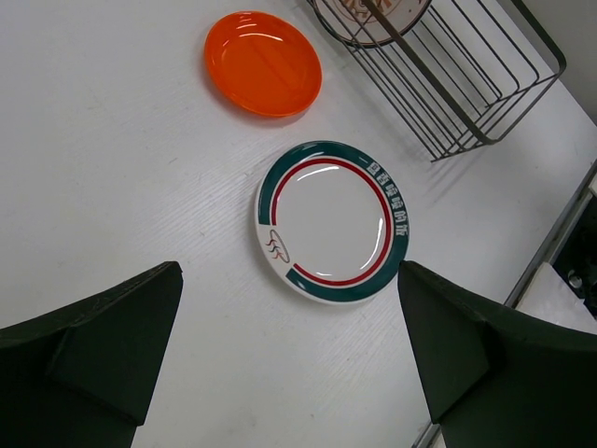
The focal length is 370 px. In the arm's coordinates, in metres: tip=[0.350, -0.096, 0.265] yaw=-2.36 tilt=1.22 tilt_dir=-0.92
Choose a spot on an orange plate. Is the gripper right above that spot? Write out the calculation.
Orange plate: at (262, 63)
Where the gripper would land: (216, 314)
Error right in the image ≈ 0.035 m
Error up in the image ≈ 0.313 m
Image right, in the arm's axes = (cos(yaw), sin(yaw)) = (cos(-2.36), sin(-2.36)) = (-0.710, -0.704)
Image up, in the arm's axes = (-sin(yaw), cos(yaw)) = (0.704, -0.710)
Move = error right × image right + error up × image up = 0.035 × (-0.710, -0.704) + 0.313 × (0.704, -0.710) = (0.196, -0.247) m
New position = tip + move = (0.350, -0.096) + (0.196, -0.247) = (0.546, -0.343) m
Length of the move = √(0.196² + (-0.247)²) = 0.315 m
Lined up (within 0.02 m)? 0.315 ≥ 0.02, so no
